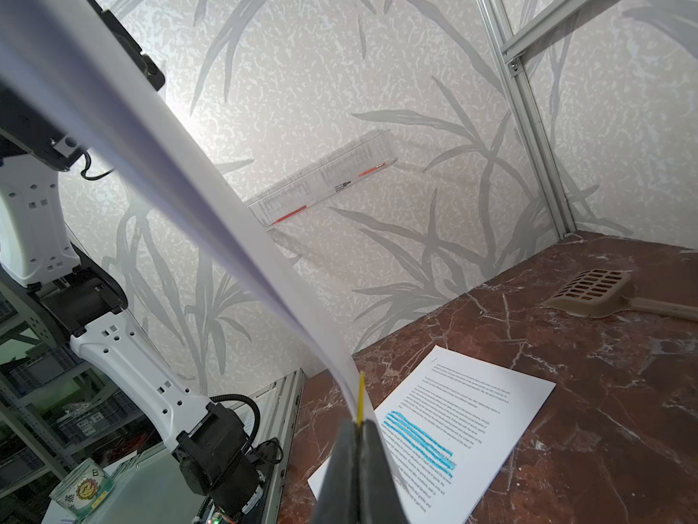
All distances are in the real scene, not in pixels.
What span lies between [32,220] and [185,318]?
0.448m

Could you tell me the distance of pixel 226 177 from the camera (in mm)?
683

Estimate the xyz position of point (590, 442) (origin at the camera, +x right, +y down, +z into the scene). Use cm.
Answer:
(24.3, 16.9, 28.8)

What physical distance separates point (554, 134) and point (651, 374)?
1.590 ft

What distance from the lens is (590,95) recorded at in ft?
1.648

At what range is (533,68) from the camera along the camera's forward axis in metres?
0.585

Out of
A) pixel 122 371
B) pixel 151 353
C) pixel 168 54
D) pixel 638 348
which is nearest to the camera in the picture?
pixel 638 348

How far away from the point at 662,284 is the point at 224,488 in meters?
0.676

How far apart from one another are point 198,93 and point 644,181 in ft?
2.840

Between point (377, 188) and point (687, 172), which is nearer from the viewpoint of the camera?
point (687, 172)

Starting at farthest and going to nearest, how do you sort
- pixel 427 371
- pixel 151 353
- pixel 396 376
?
1. pixel 396 376
2. pixel 427 371
3. pixel 151 353

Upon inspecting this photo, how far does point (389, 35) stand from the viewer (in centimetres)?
62.6

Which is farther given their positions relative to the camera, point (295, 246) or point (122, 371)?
point (295, 246)

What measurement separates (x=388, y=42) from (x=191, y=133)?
1.534ft

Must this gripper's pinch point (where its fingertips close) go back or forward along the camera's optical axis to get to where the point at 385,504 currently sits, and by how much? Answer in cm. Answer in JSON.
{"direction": "back", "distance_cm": 3.3}

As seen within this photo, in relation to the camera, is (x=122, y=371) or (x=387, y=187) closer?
(x=122, y=371)

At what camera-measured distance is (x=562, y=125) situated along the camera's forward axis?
0.581 m

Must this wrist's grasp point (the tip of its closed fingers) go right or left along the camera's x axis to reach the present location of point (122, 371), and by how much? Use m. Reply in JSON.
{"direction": "left", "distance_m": 0.306}

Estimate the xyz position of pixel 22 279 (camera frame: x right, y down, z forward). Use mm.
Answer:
(-401, 20, 371)

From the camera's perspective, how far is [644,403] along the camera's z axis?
0.963ft

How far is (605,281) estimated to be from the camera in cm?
43.4

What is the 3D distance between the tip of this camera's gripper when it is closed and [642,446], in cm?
33.6

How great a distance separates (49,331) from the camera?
37.8 centimetres

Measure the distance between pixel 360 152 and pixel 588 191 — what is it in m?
0.480

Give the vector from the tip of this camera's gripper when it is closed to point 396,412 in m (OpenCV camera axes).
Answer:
(0.072, 0.170, 0.367)

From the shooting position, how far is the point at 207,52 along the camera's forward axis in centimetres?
63.3

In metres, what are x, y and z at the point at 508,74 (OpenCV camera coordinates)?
(0.338, -0.368, 0.616)
